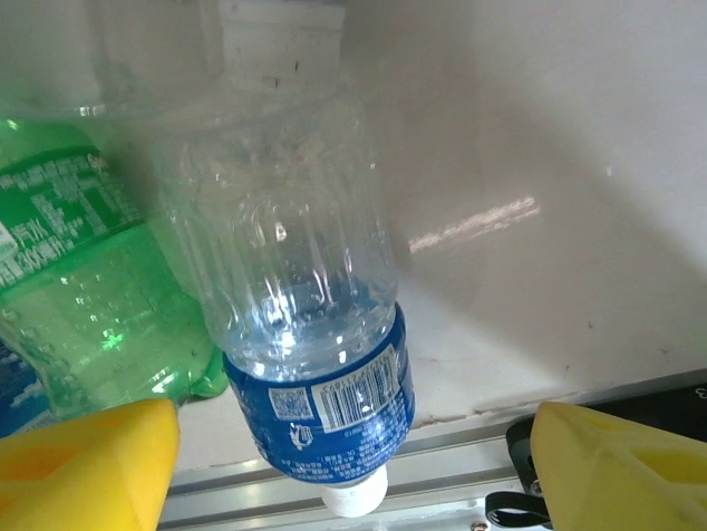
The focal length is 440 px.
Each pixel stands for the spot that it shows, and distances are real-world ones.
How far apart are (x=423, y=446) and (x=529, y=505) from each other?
0.06 meters

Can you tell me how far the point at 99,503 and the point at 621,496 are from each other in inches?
3.13

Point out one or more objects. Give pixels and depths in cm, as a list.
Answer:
- green bottle (85,288): 13.5 cm

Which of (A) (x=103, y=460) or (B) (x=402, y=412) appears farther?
(B) (x=402, y=412)

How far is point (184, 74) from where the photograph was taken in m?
0.15

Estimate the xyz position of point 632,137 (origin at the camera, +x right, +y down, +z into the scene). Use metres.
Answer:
(0.090, -0.041, 0.140)

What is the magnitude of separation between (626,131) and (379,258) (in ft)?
0.30

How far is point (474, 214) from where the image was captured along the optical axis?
159mm

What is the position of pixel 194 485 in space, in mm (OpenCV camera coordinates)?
(-96, 133, 261)

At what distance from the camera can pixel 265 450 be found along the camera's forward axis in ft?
0.47

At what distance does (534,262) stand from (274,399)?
4.18 inches

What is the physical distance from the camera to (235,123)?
0.15 metres

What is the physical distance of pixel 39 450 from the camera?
0.07m

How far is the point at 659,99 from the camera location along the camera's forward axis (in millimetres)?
134

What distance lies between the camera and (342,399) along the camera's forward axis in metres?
0.13

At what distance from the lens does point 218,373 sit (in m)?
0.17

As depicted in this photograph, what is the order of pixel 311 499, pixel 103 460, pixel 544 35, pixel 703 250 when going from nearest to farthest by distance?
pixel 103 460, pixel 544 35, pixel 703 250, pixel 311 499
